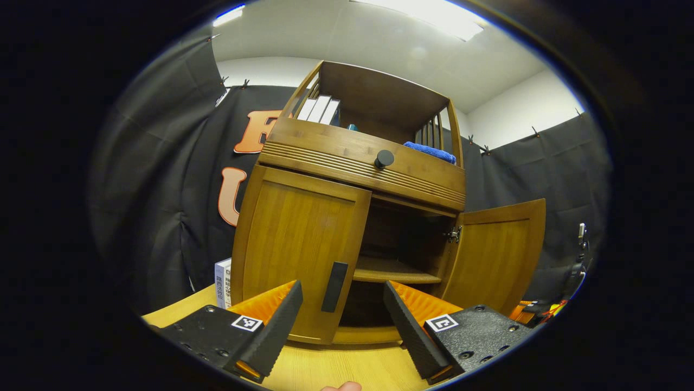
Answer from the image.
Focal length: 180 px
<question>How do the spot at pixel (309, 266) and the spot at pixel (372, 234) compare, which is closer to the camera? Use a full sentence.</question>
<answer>Of the spot at pixel (309, 266) and the spot at pixel (372, 234), the lower depth value goes to the spot at pixel (309, 266).</answer>
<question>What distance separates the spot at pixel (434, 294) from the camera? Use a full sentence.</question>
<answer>The spot at pixel (434, 294) appears at a camera distance of 37.7 centimeters.</answer>
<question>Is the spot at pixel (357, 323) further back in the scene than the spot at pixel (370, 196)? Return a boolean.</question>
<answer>True</answer>
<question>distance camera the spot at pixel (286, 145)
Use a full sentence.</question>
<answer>Along the camera's viewing axis, the spot at pixel (286, 145) is 37.0 centimeters out.</answer>
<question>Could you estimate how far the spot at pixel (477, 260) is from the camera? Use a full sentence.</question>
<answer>From where the picture was taken, the spot at pixel (477, 260) is about 28.4 centimeters away.</answer>
